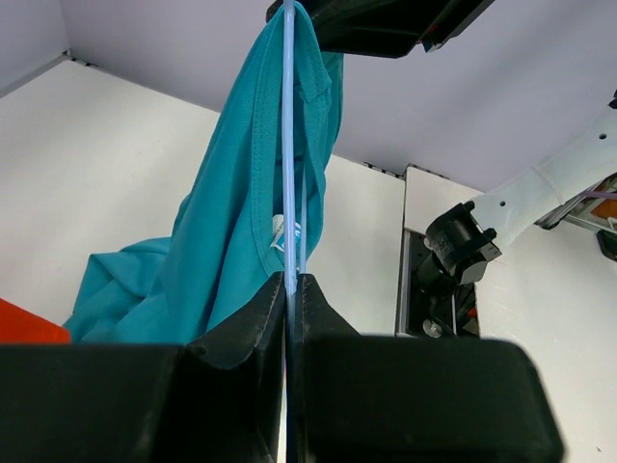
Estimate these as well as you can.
What depth would a depth sensor at the camera report for the spot at [63, 144] in meters? Round it.

0.58 m or so.

What depth would a depth sensor at the camera report for the spot at [88, 238] in meters? Round it.

0.48 m or so.

What depth would a depth sensor at the camera report for the spot at [348, 246] in meters? Round it.

0.59 m or so.

What depth would a depth sensor at the camera report for the spot at [535, 258] in meters? Round it.

0.69 m or so.

What depth would a depth sensor at the camera report for the spot at [279, 284] in meters? Round it.

0.13 m or so.

